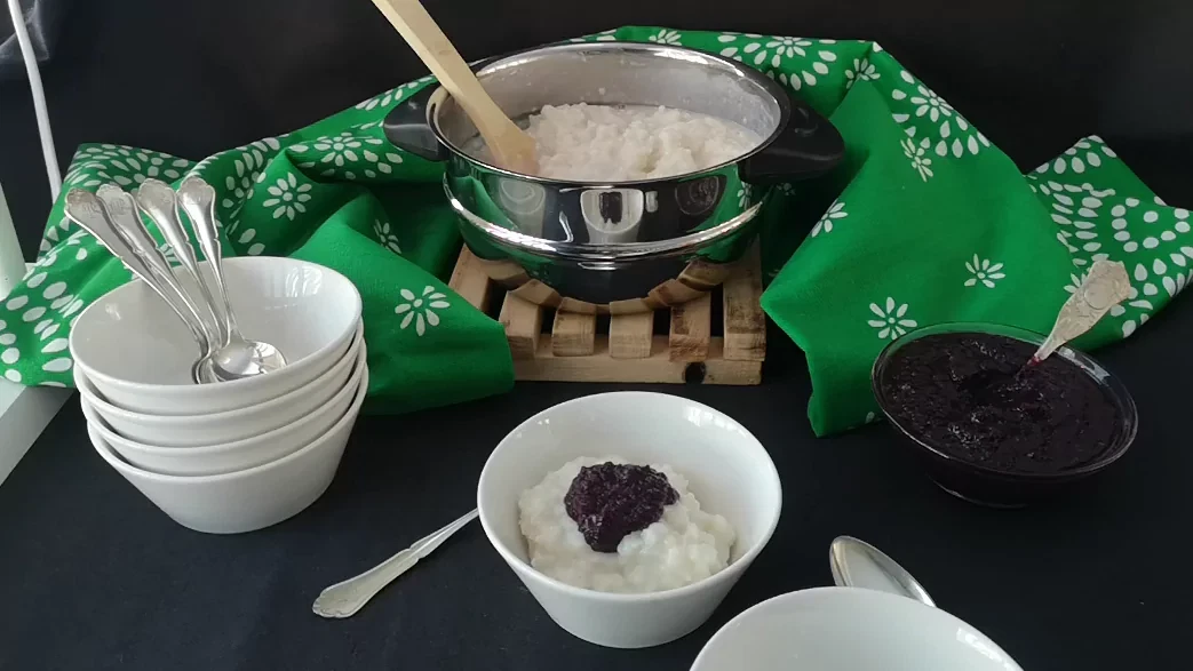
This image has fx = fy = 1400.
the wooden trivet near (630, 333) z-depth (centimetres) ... 85.9
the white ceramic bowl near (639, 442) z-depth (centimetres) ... 75.8
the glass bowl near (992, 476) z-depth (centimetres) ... 72.4
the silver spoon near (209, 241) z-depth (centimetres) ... 77.0
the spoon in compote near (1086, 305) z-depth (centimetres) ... 75.8
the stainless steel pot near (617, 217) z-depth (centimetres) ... 79.4
